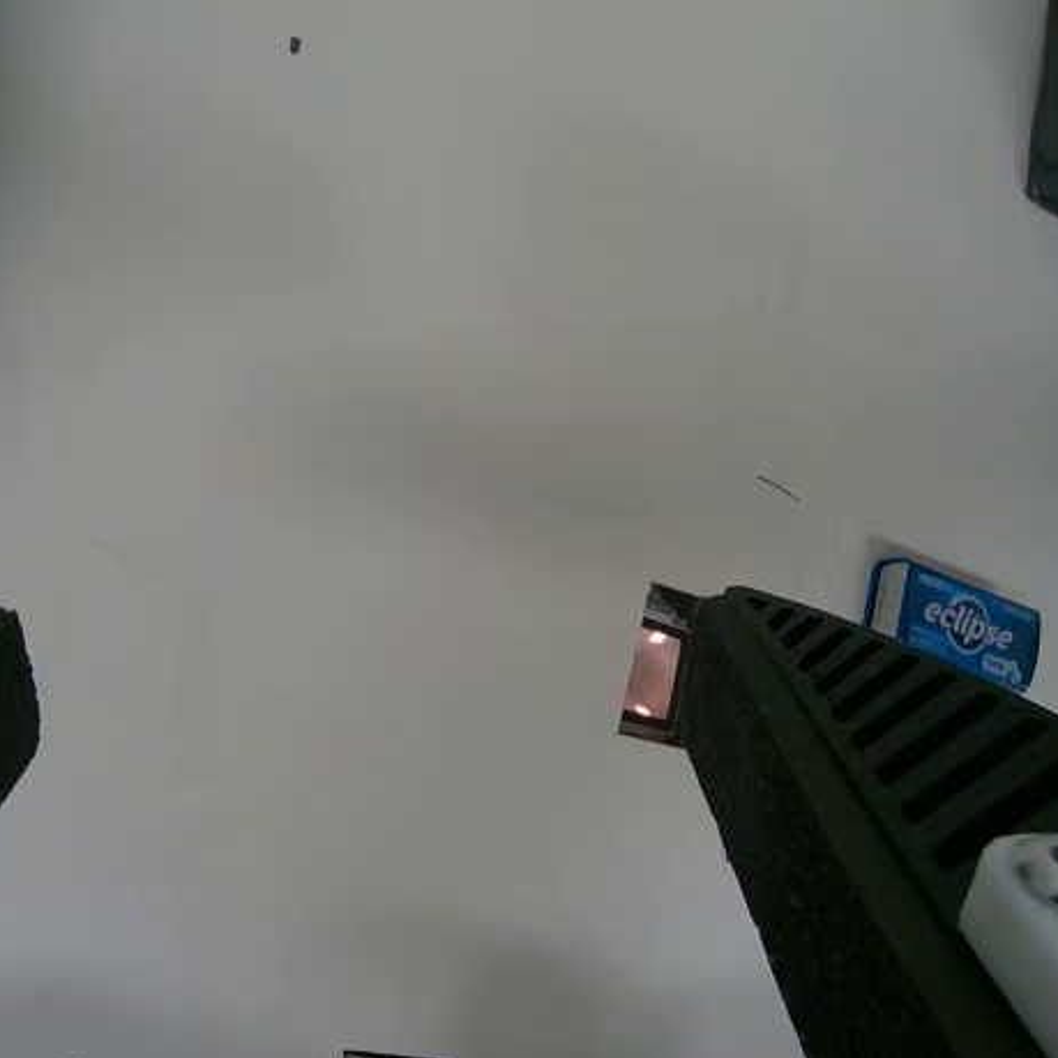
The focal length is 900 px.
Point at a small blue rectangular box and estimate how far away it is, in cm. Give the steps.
Pixel: (953, 621)
Edge pixels: (870, 587), (1035, 654)
Apparent size = √((1035 - 870)² + (654 - 587)²) = 178 px
Actual size ≈ 7.8 cm
Distance = focal length · actual size / apparent size = 900 · 7.8 / 178 = 39.4 cm
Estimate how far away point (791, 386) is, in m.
0.38
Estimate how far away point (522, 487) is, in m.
0.34
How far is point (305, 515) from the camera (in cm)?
30.8
